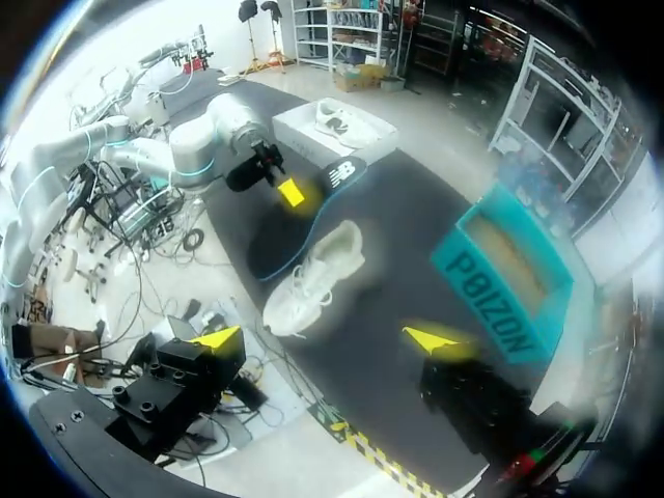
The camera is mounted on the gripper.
Would you mind estimating how wide the sneaker @ (x=309, y=278) is? -> approx. 88 millimetres
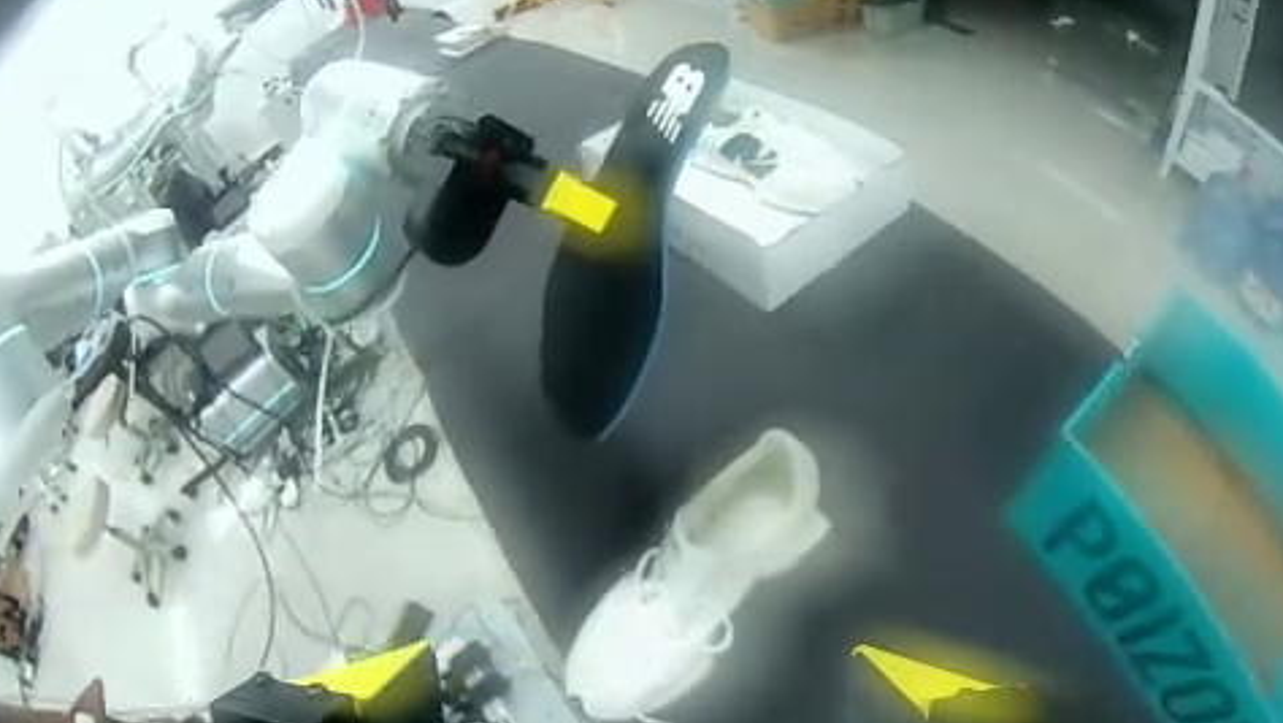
Would you mind estimating how wide the shoe @ (x=696, y=578) is? -> approx. 81 millimetres
